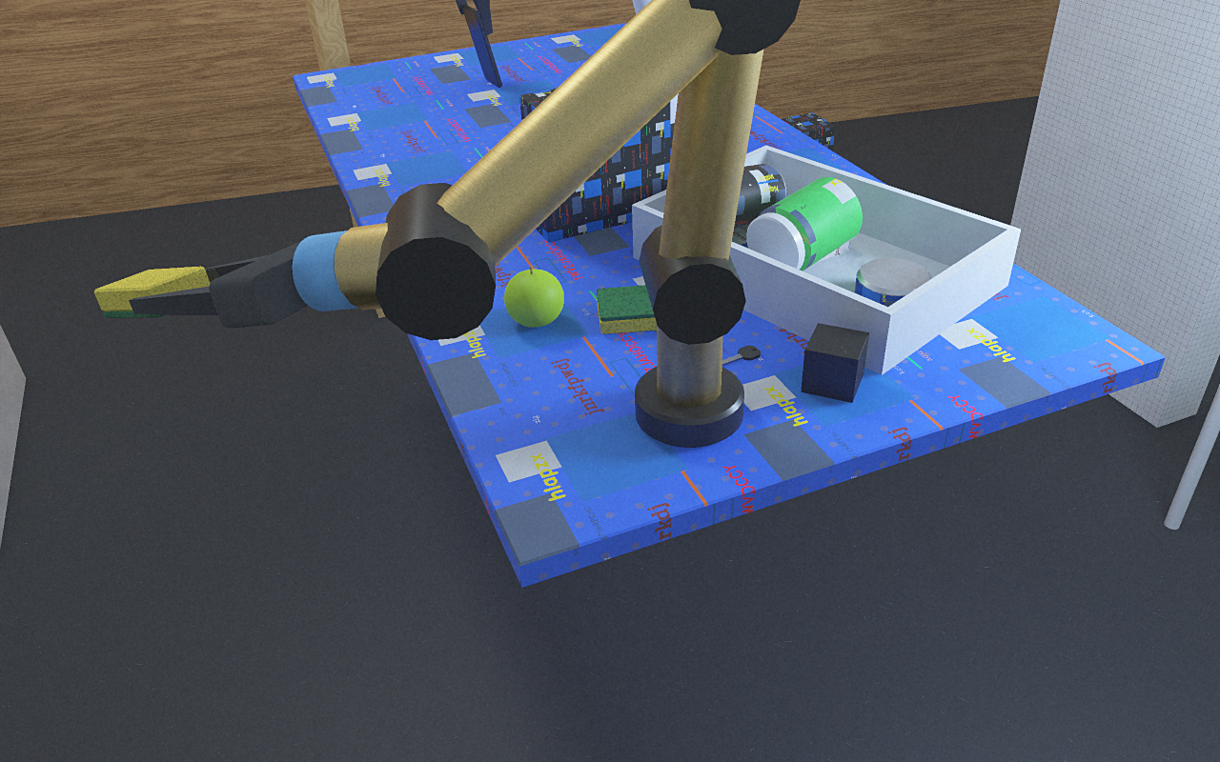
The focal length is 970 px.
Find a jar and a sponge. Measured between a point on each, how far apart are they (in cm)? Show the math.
Jar: at (807, 224), depth ≈ 111.0 cm
Sponge: at (147, 287), depth ≈ 79.4 cm
Difference across the image ≈ 61.6 cm
Depth difference = 111.0 - 79.4 = 31.6 cm
Distance = sqrt(difference across the image^2 + depth difference^2) = sqrt(61.6^2 + 31.6^2) = 69.2 cm
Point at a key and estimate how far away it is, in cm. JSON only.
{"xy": [743, 354], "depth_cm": 105.8}
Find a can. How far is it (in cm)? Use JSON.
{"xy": [889, 279], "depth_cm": 110.9}
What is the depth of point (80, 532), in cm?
208.4
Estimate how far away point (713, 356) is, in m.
0.907
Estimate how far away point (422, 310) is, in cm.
68.0
